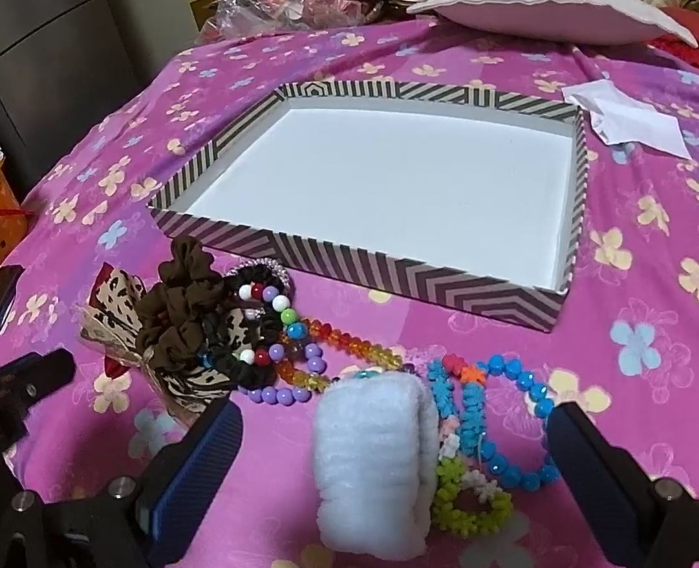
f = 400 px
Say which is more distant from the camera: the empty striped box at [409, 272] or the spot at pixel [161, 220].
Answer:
The spot at pixel [161, 220]
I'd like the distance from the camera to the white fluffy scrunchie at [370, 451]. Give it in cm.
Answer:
14.6 cm
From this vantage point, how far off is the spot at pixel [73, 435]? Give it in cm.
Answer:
22.3 cm
